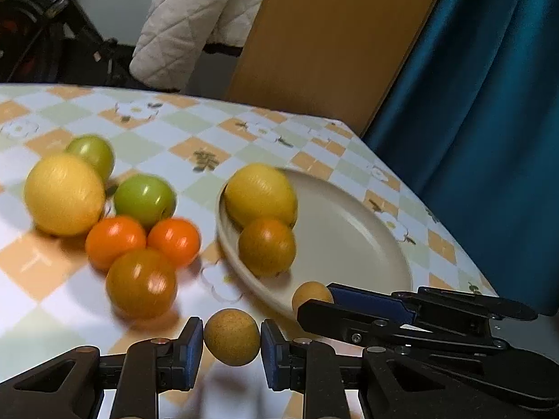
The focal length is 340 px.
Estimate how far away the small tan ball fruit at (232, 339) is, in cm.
15.2
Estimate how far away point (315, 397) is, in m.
0.071
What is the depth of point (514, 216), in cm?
41.0
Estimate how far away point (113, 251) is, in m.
0.206
